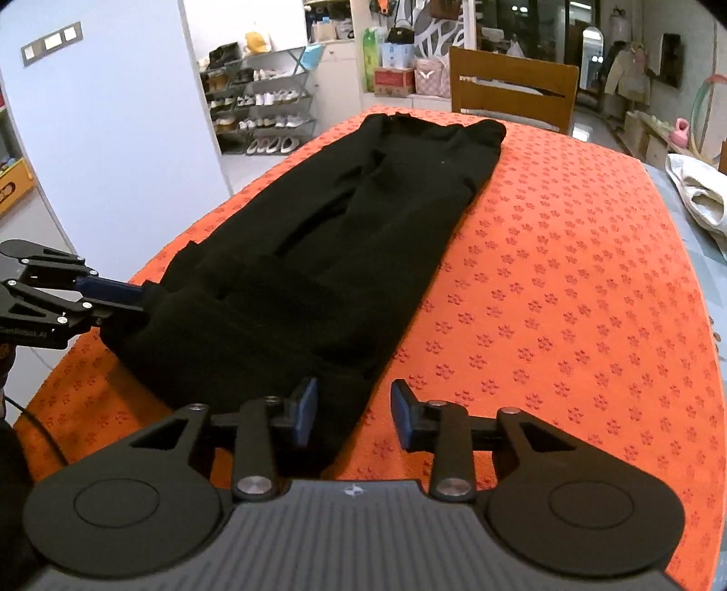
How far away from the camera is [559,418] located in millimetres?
176

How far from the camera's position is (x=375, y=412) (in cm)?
18.0

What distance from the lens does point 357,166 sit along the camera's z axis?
0.351m

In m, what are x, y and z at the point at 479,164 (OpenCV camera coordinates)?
(0.151, -0.173, 0.367)

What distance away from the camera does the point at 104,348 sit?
0.742 ft

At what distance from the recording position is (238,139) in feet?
8.912

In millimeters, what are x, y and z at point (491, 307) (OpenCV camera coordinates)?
(103, 0, 242)

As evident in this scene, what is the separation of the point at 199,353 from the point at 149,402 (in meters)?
0.060

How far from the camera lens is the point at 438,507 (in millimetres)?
50

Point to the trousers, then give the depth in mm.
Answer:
(363, 237), 255 mm

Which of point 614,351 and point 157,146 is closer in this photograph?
point 614,351

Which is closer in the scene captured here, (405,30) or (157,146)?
(157,146)

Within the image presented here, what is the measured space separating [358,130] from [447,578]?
0.489 meters

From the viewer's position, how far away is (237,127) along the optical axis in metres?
2.609

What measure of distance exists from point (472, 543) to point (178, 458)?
0.058 m

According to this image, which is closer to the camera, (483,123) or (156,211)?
(483,123)

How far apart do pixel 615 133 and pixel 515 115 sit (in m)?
3.776

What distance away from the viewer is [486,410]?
0.188 m
